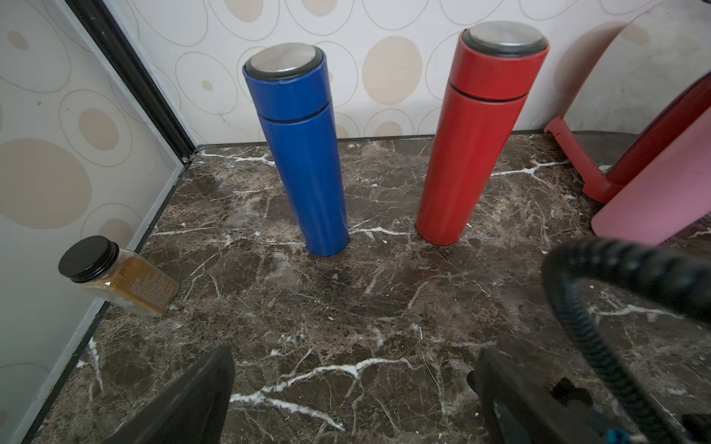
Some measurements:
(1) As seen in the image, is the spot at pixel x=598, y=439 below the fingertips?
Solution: Yes.
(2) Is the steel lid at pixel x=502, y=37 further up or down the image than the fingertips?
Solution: The steel lid at pixel x=502, y=37 is further up in the image.
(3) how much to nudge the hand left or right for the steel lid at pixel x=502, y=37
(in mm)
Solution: It's 106 mm right.
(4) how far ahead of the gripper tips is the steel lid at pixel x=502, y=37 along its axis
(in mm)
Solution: 150 mm in the pointing direction.
